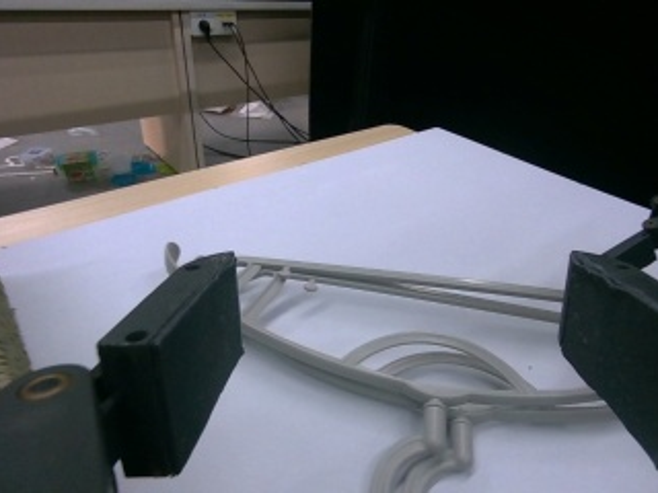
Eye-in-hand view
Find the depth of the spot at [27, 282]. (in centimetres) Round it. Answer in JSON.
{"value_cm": 36}
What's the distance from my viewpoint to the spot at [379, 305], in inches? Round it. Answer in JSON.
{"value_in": 14}
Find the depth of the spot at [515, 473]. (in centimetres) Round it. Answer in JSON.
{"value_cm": 24}
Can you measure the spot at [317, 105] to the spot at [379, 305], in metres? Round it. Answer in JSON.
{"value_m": 1.31}
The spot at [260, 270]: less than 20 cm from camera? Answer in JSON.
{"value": false}
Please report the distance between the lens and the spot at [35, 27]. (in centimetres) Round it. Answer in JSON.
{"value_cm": 133}
